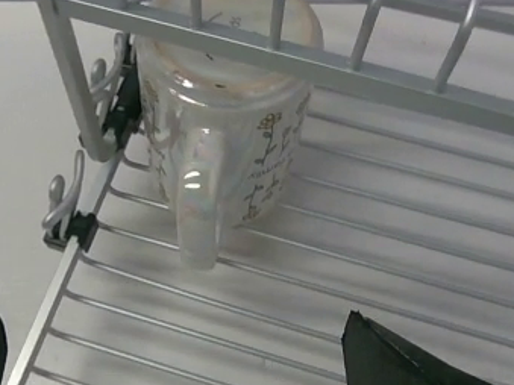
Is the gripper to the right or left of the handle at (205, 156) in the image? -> Left.
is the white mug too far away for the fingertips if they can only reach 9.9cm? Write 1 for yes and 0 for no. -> 1
